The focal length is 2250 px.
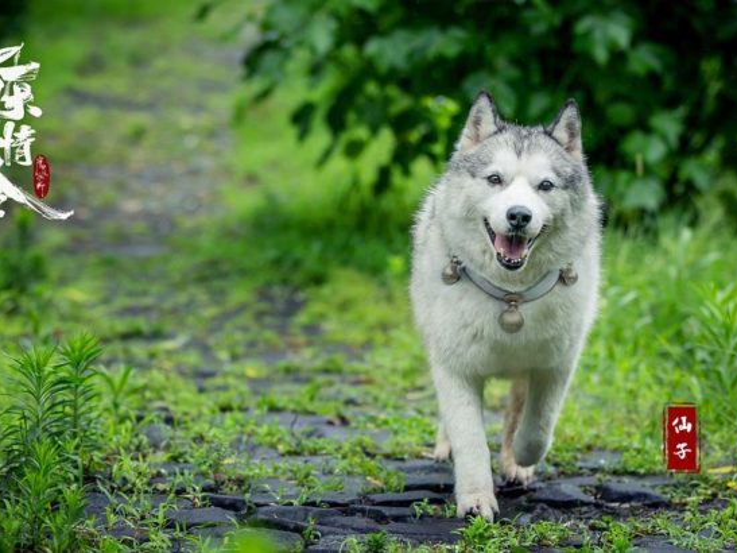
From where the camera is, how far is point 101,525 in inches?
293

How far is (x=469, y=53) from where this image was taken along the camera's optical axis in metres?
15.4

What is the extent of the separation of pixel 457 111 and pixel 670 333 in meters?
3.99

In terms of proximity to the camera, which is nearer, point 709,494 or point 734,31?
point 709,494

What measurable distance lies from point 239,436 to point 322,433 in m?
0.51

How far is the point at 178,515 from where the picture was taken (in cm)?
769

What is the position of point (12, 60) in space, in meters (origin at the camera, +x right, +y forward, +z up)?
(-1.47, 9.27, 0.89)

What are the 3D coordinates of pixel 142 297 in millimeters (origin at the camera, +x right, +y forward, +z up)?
(-1584, 15744, -146)

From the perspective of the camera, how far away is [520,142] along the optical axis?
8.18 meters

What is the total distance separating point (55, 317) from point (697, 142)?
526 centimetres

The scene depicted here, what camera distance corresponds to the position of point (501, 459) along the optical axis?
927cm

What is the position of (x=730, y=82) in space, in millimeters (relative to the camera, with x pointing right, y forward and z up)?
(2557, 15826, 1364)

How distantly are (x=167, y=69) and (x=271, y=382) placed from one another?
20.7 m

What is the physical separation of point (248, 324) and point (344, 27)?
9.58ft

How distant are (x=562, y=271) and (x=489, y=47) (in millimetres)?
6972

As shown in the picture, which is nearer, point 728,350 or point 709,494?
point 709,494

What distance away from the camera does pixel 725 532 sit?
24.9 ft

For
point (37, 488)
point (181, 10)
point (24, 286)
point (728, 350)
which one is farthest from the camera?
point (181, 10)

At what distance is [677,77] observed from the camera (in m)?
15.8

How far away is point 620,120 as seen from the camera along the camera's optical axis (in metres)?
14.9

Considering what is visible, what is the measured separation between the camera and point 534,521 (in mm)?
8143

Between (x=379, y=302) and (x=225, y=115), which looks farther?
(x=225, y=115)

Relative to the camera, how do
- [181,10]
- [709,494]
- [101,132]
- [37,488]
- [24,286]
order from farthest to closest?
[181,10]
[101,132]
[24,286]
[709,494]
[37,488]
